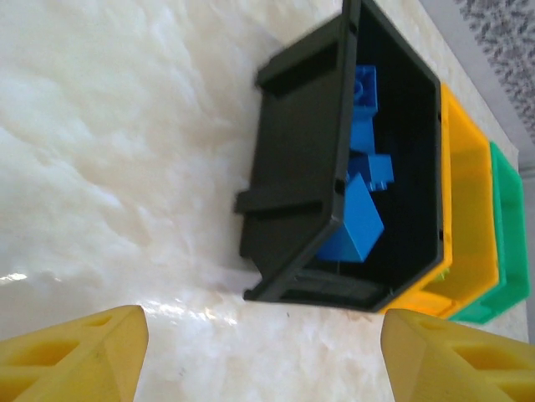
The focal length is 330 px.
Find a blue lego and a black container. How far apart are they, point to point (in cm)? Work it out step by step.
Blue lego: pixel (374, 167), depth ≈ 22.6 cm
Black container: pixel (292, 205), depth ≈ 16.5 cm
Gap across the image ≈ 6.7 cm
Depth gap = 22.6 - 16.5 = 6.1 cm
Total distance = √(gap across the image² + depth gap²) = √(6.7² + 6.1²) = 9.1 cm
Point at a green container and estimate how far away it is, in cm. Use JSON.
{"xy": [512, 291], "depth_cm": 37.1}
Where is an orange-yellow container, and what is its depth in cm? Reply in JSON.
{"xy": [471, 276], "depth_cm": 29.9}
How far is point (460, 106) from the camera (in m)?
0.274
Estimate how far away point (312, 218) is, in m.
0.161
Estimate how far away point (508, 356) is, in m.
0.067
